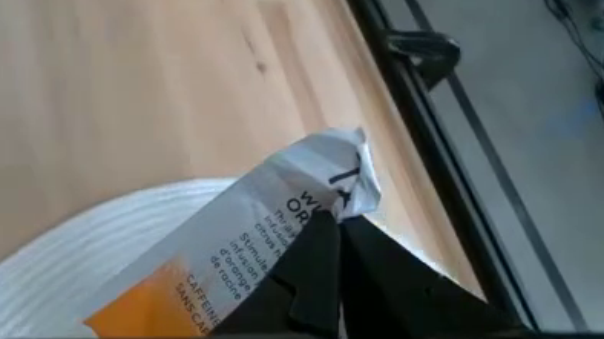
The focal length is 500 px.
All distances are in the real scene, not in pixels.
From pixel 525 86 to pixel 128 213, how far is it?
6.957ft

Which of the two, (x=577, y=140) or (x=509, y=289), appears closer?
(x=509, y=289)

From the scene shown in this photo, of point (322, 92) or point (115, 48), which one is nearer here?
point (115, 48)

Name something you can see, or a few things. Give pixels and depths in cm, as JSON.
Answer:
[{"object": "sachet", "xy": [227, 260], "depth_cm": 11.0}]

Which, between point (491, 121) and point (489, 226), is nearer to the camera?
point (489, 226)

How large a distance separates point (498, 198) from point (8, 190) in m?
1.635

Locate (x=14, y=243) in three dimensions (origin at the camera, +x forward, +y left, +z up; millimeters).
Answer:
(229, 132, -34)

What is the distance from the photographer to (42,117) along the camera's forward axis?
0.856 ft

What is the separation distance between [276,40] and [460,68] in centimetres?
171.1

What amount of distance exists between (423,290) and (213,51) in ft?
0.962

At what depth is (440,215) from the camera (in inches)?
14.52

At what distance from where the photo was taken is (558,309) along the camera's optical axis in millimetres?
1558

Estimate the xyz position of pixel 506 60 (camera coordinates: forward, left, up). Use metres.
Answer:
(2.114, -0.870, 0.464)

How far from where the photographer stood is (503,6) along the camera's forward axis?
233.2 cm

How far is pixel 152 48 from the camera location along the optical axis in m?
0.314

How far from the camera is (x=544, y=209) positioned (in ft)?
5.757

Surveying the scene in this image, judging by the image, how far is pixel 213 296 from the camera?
0.352ft

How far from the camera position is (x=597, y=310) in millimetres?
1634
